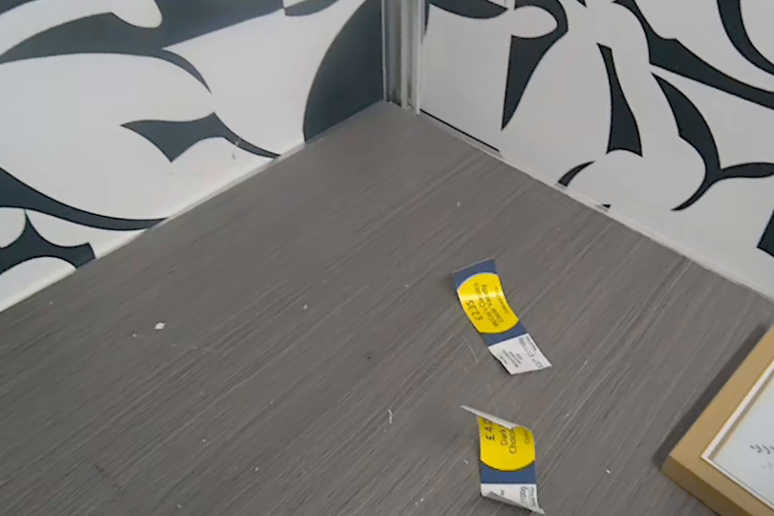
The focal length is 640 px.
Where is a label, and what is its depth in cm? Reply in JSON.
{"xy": [491, 314], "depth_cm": 57.0}
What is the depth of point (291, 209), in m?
0.653
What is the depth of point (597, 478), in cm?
47.4
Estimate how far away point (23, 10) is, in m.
0.477
